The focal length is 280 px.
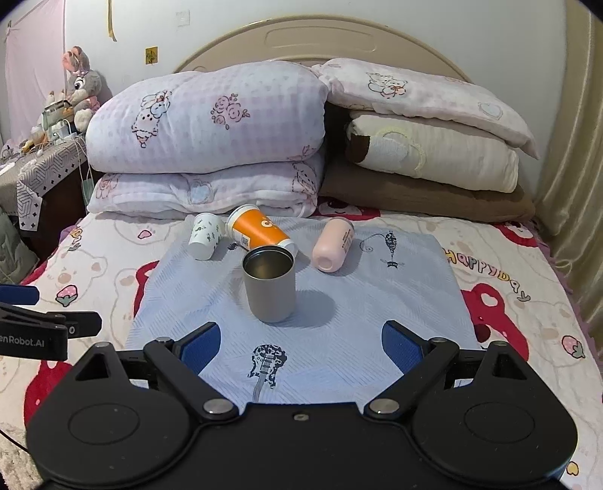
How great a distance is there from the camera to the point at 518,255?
589 mm

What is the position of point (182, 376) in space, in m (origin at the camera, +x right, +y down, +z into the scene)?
(-0.034, 0.032, 0.069)

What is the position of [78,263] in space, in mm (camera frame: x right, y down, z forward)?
(-555, 3, 538)

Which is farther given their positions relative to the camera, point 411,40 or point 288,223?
point 411,40

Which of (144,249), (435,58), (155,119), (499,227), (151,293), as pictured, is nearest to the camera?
(151,293)

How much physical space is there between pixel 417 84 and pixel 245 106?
1.404 ft

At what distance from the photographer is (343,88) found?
21.96 inches

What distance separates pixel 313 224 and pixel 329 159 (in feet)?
0.82

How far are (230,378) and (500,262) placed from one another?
2.147 ft

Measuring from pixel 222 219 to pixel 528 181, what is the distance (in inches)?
50.27

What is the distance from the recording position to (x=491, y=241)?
2.065 feet

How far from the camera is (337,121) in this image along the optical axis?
69.2 cm

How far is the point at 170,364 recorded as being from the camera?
0.07m

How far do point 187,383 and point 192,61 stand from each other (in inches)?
48.07

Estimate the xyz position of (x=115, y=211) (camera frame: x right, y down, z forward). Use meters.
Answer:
(-0.516, -0.140, 0.645)

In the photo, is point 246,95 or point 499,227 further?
point 499,227

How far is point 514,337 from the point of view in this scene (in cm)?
42.0

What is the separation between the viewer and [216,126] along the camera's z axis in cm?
50.9

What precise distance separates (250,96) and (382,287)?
0.45 metres

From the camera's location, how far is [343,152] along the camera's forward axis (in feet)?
2.40

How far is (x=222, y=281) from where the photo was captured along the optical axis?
0.49 meters

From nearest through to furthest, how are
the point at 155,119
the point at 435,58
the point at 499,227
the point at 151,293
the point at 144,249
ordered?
the point at 151,293, the point at 155,119, the point at 144,249, the point at 499,227, the point at 435,58

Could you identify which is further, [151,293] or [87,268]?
[87,268]
